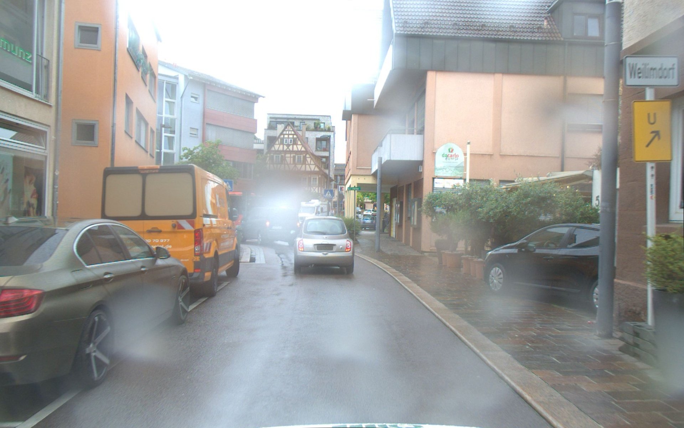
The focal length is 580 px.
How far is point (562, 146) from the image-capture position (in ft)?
76.8

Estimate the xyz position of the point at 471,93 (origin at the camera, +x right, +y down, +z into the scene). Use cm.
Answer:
(509, -458, 2370)

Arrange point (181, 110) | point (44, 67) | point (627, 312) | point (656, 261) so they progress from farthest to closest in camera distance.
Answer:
point (181, 110) → point (44, 67) → point (627, 312) → point (656, 261)

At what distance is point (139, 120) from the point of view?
25.7m

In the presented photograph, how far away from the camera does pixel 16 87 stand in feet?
38.7

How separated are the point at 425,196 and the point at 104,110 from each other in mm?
12429

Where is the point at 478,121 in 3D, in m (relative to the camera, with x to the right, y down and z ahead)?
(5.38, -3.51, 23.71)

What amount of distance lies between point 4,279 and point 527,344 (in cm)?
512

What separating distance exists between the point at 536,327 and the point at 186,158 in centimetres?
3837

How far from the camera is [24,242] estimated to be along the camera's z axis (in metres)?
4.36

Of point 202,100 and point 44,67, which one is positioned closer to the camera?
point 44,67

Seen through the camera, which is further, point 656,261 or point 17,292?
point 656,261

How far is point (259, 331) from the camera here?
296 inches

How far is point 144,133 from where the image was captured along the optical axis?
27.1 m

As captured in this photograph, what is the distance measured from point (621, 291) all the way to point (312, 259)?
8.71 m

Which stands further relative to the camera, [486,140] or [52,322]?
[486,140]

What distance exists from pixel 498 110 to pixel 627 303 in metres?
17.2

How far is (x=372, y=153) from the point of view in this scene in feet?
108

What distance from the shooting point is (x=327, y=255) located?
49.5 ft

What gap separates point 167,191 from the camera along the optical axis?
975 centimetres

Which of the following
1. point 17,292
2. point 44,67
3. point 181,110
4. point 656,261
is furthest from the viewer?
point 181,110

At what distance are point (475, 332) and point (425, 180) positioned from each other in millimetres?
16664

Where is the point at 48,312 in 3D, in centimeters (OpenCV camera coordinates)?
(-232, 75, 446)
